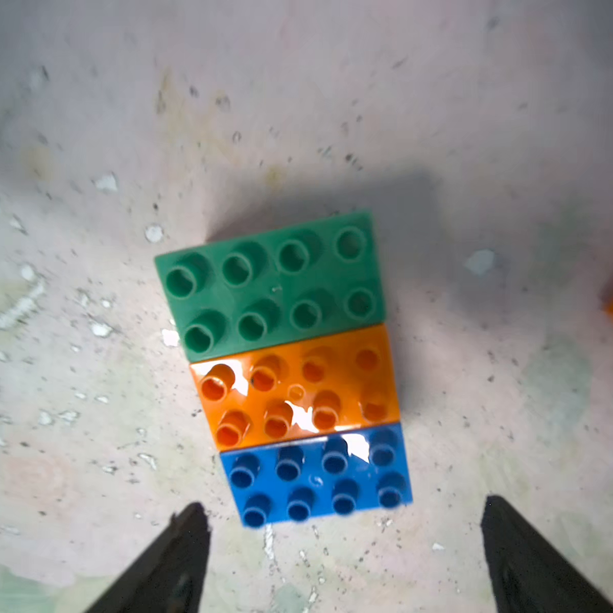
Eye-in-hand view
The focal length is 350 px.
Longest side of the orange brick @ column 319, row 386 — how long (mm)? Approx. 63 millimetres.
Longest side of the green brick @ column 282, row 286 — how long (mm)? Approx. 62 millimetres.
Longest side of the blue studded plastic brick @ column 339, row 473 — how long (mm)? Approx. 60 millimetres.
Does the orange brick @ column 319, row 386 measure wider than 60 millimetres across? No.
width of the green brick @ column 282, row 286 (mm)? Approx. 31 millimetres.
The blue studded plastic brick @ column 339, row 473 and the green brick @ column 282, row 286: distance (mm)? Approx. 61 millimetres.
